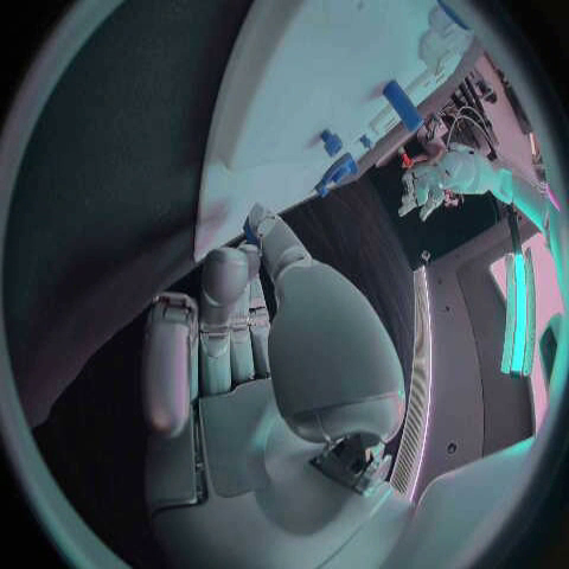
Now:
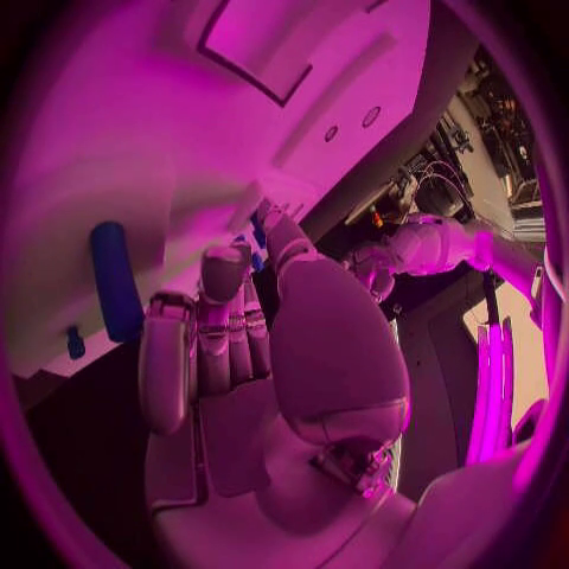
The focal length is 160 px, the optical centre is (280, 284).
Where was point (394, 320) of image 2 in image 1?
[422, 267]
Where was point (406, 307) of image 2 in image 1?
[434, 255]
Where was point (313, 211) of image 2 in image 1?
[386, 134]
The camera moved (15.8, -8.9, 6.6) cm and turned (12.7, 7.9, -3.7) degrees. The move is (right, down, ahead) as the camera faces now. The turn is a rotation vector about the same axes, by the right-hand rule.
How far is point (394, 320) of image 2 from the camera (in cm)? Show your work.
In image 1: (422, 267)
Lens distortion: too large to triangulate
Depth ~ 239.1 cm
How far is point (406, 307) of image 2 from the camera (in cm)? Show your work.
In image 1: (434, 255)
Lens distortion: too large to triangulate
Depth ~ 220.5 cm
